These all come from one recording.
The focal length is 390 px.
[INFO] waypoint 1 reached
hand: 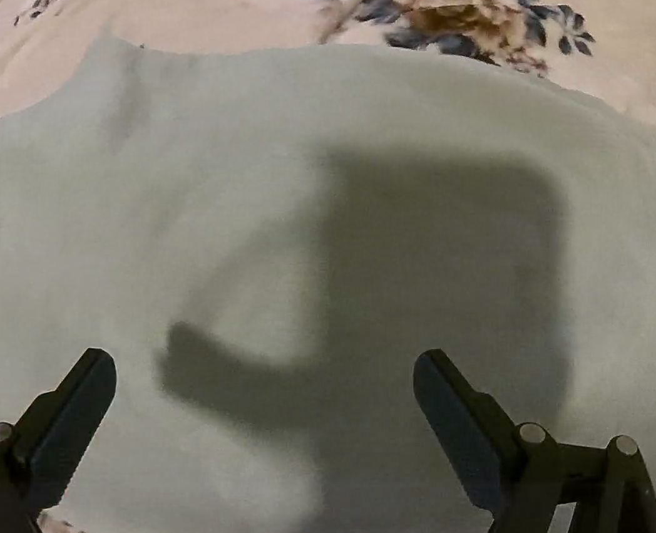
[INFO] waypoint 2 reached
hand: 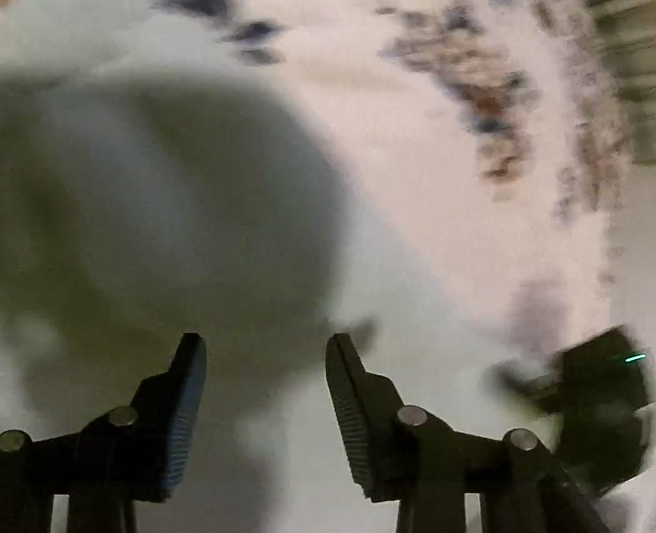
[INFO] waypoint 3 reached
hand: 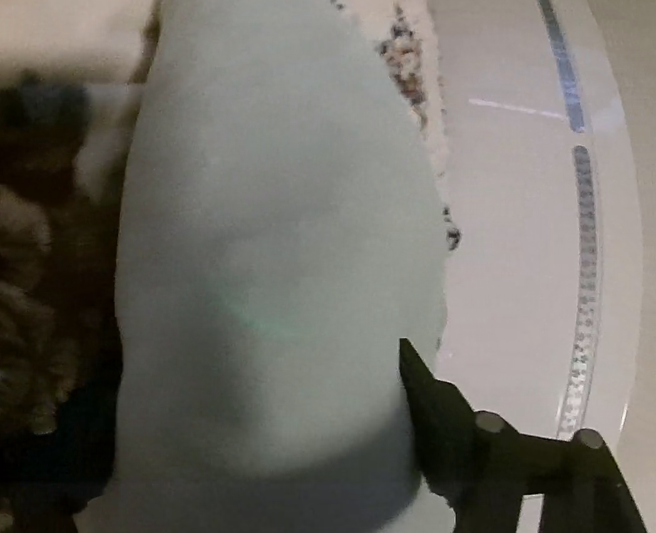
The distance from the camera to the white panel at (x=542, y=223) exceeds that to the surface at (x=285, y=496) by 646 millimetres.
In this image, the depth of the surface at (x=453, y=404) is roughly 94 millimetres.
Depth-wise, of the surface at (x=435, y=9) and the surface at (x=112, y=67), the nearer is the surface at (x=112, y=67).
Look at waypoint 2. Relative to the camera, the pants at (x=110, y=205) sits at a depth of 141 millimetres.
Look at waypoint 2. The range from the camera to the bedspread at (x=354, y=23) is 225 millimetres.
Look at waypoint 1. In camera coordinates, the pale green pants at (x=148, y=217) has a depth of 193 millimetres.
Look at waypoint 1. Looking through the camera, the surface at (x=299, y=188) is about 193 millimetres away.
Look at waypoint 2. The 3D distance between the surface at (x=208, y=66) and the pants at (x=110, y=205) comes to 84 millimetres.
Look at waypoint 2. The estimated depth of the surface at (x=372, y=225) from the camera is 236 millimetres.
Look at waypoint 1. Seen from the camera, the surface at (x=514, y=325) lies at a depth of 173 millimetres.
